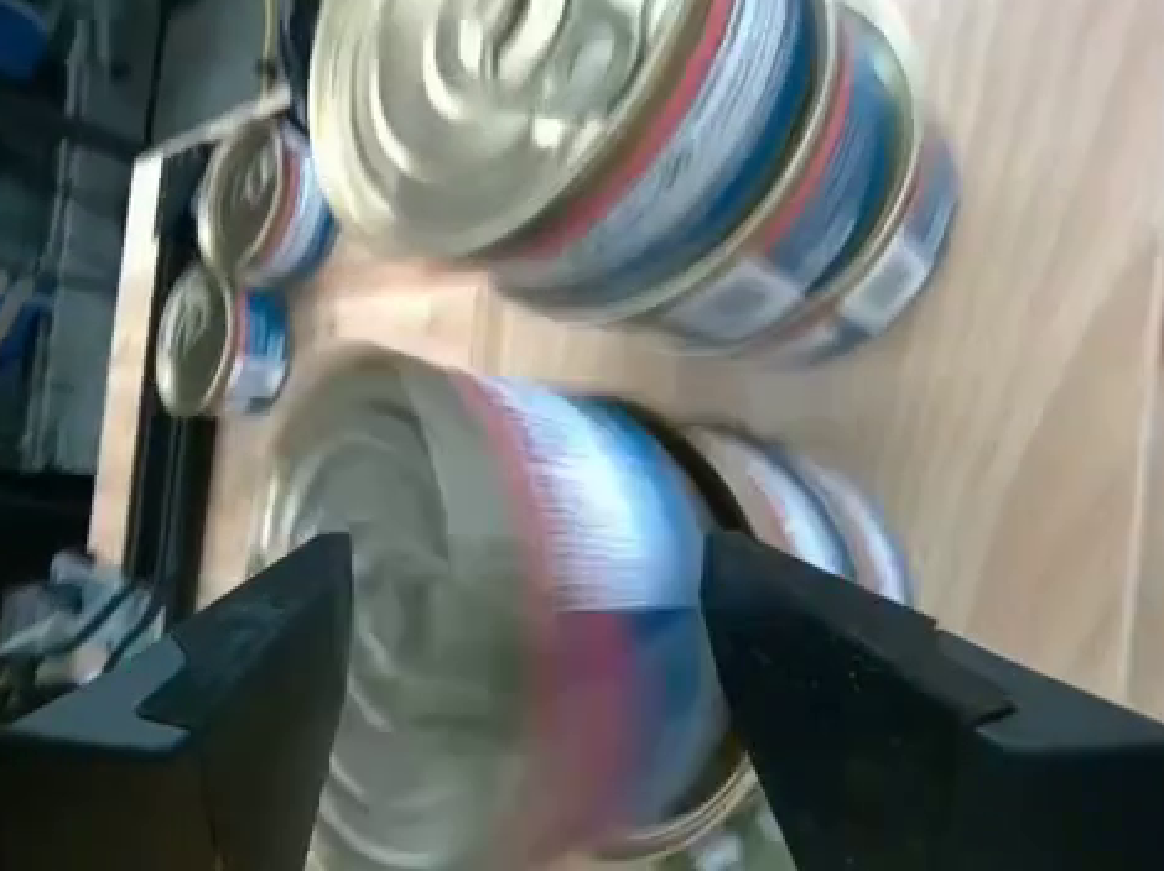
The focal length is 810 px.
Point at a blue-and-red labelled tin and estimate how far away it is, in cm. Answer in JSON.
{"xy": [813, 231], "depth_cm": 15.0}
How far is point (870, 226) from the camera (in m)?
0.16
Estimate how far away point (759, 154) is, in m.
0.13
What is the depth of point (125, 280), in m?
0.62
